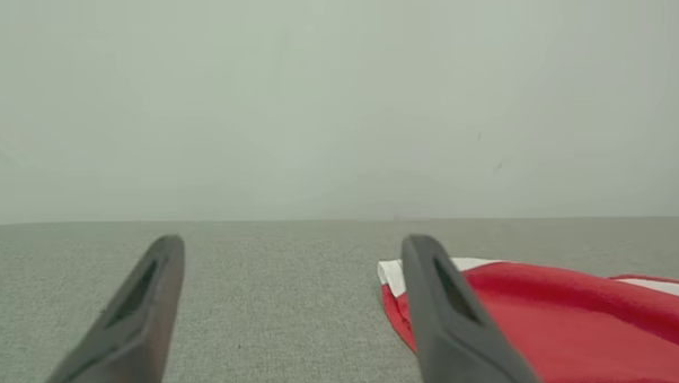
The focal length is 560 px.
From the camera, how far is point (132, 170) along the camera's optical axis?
0.554 meters

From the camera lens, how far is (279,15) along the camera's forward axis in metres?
0.518

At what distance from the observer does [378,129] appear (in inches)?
22.41

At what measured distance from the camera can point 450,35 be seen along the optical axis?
54.5 centimetres

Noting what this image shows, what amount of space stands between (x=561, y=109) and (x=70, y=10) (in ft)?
1.611

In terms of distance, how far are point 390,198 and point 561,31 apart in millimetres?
232

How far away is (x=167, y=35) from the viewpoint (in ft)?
1.678

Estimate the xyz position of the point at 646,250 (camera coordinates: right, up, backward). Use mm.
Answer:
(229, -44, -435)

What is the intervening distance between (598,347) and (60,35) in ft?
1.640

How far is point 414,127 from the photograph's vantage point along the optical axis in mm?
573

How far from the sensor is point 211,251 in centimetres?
38.9

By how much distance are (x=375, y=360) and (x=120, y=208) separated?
382mm

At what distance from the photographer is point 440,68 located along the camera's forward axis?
21.87 inches

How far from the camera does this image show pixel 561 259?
0.404 m

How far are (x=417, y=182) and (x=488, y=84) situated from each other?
12.1cm

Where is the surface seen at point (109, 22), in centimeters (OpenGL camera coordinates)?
(-21.5, 15.9, -50.1)

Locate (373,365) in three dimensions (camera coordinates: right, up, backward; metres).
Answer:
(0.017, -0.088, -0.283)

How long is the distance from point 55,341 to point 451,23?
0.438m
